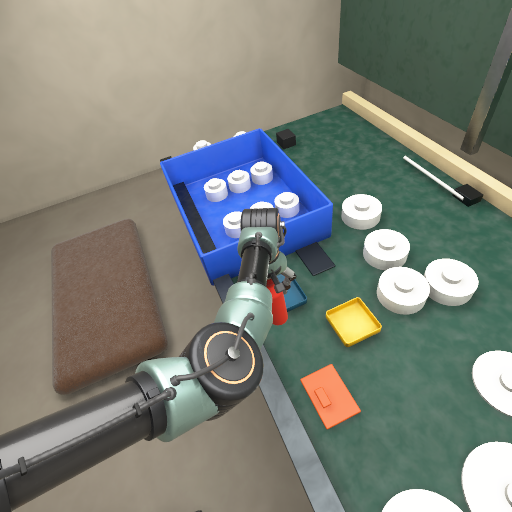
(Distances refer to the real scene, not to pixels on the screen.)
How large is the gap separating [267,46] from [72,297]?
2359mm

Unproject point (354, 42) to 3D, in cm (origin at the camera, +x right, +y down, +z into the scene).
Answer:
(61.0, -132.3, 210.5)

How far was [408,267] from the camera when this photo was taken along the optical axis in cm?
113.2

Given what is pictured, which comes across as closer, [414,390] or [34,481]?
[34,481]

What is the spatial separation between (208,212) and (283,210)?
32.5 cm

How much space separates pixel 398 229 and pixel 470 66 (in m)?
0.866

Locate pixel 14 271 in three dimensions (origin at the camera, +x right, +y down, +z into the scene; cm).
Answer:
(-171.2, 11.0, 240.8)

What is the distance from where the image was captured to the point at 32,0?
2.011 metres

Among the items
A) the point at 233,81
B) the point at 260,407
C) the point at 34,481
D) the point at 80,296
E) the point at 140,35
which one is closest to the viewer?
the point at 34,481

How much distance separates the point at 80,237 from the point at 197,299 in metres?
1.012

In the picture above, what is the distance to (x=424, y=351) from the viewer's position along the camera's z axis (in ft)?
3.090

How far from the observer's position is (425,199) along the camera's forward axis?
1.332 meters

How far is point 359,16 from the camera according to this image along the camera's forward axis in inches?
77.97

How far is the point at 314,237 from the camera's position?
122.4 cm

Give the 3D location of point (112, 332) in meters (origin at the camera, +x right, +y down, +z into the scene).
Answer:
(-0.771, 0.411, 1.826)

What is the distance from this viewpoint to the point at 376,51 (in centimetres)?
196.1

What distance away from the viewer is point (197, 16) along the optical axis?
239.1 centimetres

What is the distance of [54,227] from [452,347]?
2.793 meters

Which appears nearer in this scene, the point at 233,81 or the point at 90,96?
the point at 90,96

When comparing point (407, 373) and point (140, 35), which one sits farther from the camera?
point (140, 35)

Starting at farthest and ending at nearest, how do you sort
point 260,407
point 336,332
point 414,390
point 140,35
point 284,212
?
point 140,35
point 260,407
point 284,212
point 336,332
point 414,390

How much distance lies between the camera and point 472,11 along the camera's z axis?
138.2 centimetres

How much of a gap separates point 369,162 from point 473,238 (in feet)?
1.841
